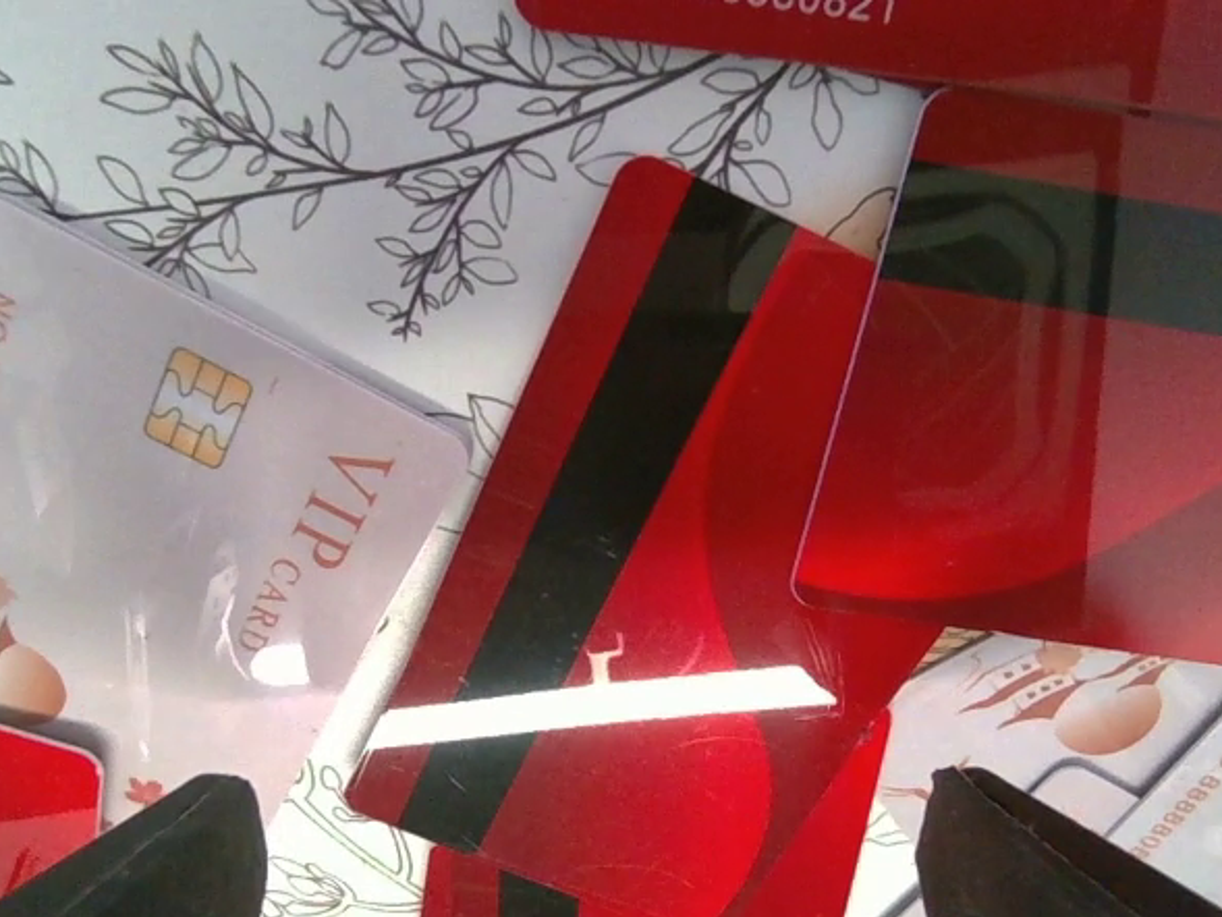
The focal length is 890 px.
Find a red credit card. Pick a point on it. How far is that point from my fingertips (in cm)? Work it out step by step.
Where the fingertips would meet: pixel (600, 823), depth ≈ 9.5 cm
Red credit card: pixel (1144, 467), depth ≈ 9.5 cm
Ahead = object depth - fingertip depth = 9.5 - 9.5 = 0.0 cm
Right of the fingertips ≈ 5.8 cm
Down from the fingertips ≈ -3.8 cm
Distance = √(ahead² + right² + down²) = √(0.0² + 5.8² + (-3.8)²) = 6.9 cm
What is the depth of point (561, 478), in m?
0.097
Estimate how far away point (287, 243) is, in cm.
8.7
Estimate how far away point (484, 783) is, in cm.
11.5
